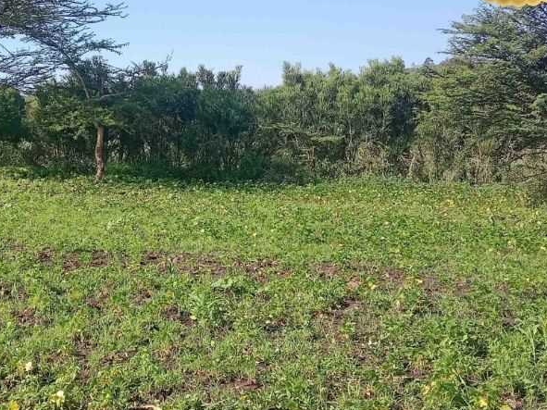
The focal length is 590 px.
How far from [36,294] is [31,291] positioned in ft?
0.57

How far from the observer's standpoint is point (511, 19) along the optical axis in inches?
380

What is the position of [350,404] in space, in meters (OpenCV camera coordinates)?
(0.38, 1.03, 3.21)

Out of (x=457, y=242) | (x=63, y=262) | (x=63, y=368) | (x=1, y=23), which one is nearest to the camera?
(x=63, y=368)

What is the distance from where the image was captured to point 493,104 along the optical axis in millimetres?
10603

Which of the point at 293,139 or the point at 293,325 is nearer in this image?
the point at 293,325

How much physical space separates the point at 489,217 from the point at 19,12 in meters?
9.82

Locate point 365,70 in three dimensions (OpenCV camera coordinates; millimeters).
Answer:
(2163, -3286, 14933)

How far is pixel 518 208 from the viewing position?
9.97 meters

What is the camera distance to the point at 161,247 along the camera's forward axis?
21.1 ft

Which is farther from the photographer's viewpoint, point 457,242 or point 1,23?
point 1,23

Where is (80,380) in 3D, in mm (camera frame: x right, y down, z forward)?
(-1086, 994, 3249)

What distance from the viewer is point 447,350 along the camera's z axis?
12.8 feet

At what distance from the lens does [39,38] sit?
40.1ft

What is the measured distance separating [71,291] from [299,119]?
10451mm

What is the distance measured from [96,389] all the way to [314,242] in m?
4.07

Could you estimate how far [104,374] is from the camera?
331cm

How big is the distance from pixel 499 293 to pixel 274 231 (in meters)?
2.85

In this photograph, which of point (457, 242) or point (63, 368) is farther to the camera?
point (457, 242)

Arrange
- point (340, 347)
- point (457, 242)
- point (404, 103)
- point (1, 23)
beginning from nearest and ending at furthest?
point (340, 347), point (457, 242), point (1, 23), point (404, 103)

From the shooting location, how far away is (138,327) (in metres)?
4.08

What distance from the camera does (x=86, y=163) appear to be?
1413 centimetres

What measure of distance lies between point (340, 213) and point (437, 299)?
405 centimetres
